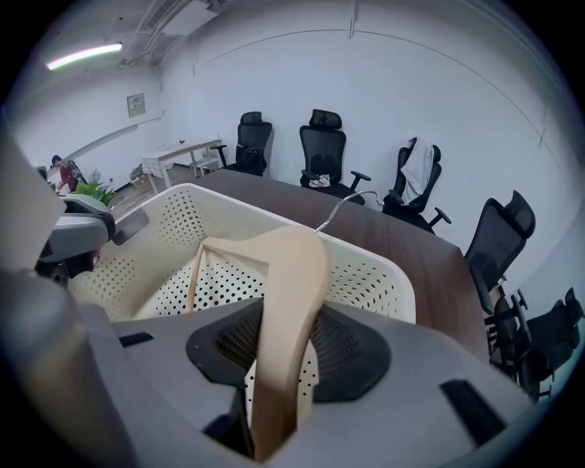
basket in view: Yes
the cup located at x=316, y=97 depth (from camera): Not found
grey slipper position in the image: No grey slipper in view
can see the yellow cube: No
